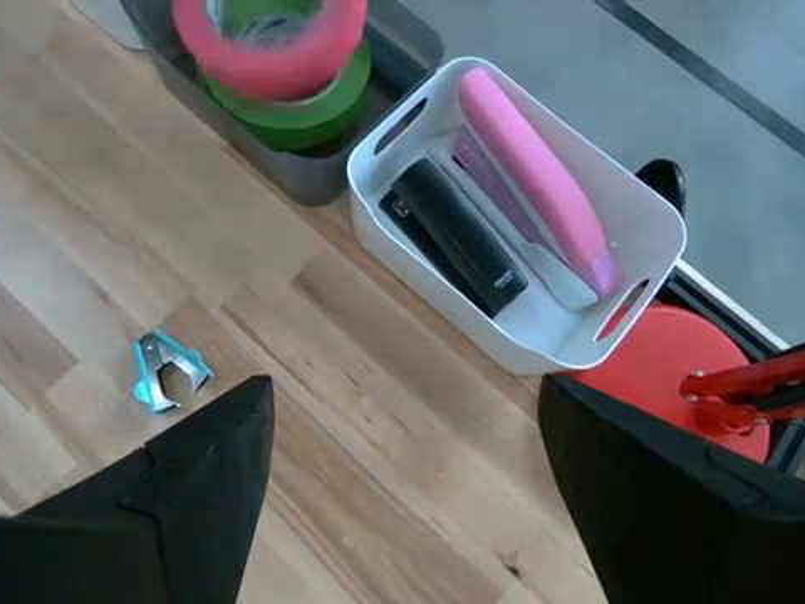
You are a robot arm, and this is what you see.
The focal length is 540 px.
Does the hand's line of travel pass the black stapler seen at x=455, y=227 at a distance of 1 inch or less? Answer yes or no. No
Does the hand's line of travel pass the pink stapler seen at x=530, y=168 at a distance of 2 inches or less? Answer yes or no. No
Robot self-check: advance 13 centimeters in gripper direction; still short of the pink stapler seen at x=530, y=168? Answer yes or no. Yes
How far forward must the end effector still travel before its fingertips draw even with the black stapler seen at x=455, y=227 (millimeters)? About 272 millimeters
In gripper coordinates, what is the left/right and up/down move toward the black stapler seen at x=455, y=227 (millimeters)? 52 millimeters to the right / 26 millimeters down
